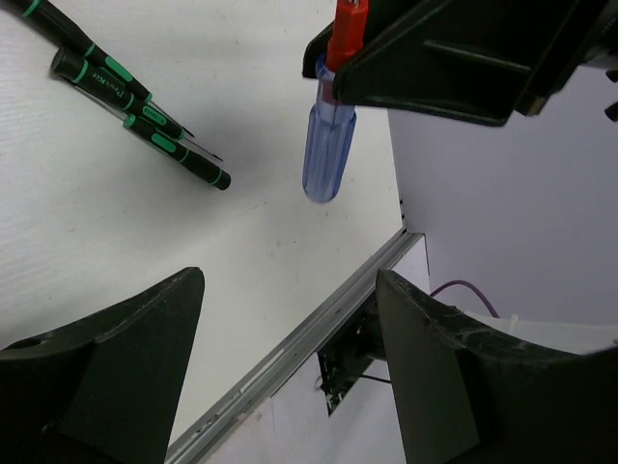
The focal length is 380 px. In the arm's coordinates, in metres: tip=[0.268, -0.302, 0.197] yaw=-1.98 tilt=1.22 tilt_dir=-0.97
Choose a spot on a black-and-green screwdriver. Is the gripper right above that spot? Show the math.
Black-and-green screwdriver: pixel (52, 23)
Where the gripper would land: (75, 265)
Error right in the image ~ -0.025 m
Error up in the image ~ 0.148 m
Image right, in the arm's axes = (cos(yaw), sin(yaw)) = (cos(-1.98), sin(-1.98)) = (-0.398, -0.917)
Image up, in the arm's axes = (-sin(yaw), cos(yaw)) = (0.917, -0.398)
Move = error right * image right + error up * image up = -0.025 * (-0.398, -0.917) + 0.148 * (0.917, -0.398) = (0.146, -0.036) m
New position = tip + move = (0.268, -0.302) + (0.146, -0.036) = (0.414, -0.338) m
Length of the move = sqrt(0.146**2 + (-0.036)**2) = 0.150 m
Lined up (within 0.02 m)? 0.150 >= 0.02, so no
